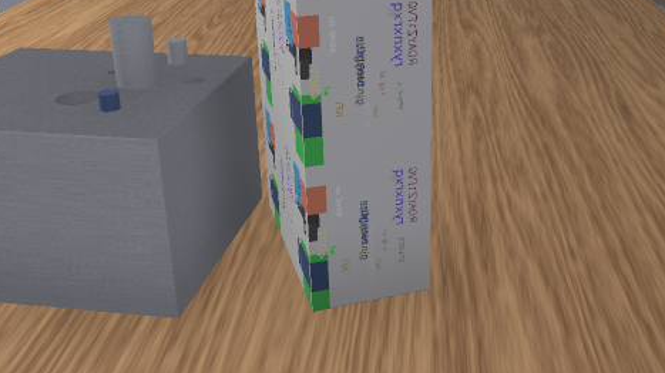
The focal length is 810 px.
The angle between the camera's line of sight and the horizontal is 26 degrees.
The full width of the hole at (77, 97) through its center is 19 mm.
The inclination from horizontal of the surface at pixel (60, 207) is 90 degrees.
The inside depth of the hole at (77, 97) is 6 mm.
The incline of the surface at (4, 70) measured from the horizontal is 0 degrees.
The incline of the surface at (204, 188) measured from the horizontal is 90 degrees.
